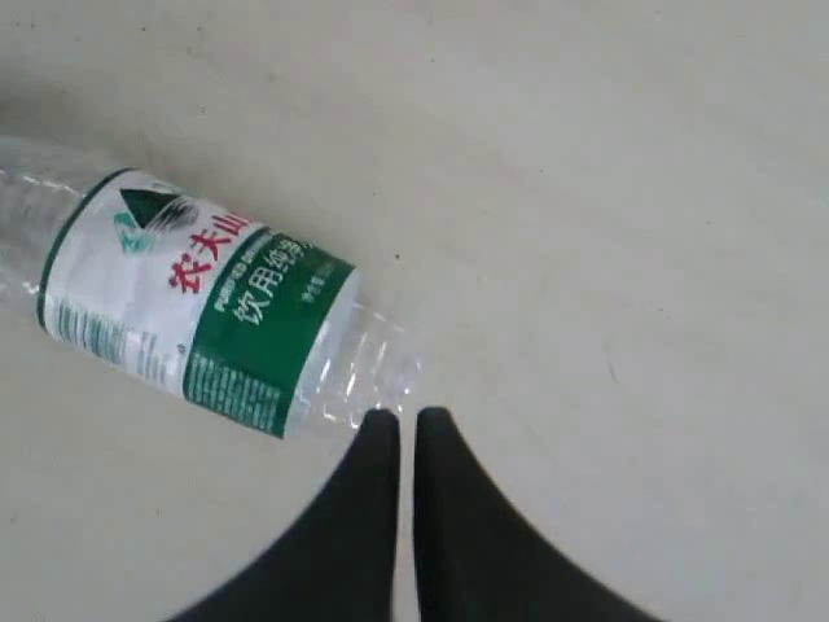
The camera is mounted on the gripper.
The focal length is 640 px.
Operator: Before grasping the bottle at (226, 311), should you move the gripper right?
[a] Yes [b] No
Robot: [b] No
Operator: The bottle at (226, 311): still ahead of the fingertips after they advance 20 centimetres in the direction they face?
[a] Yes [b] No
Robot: [b] No
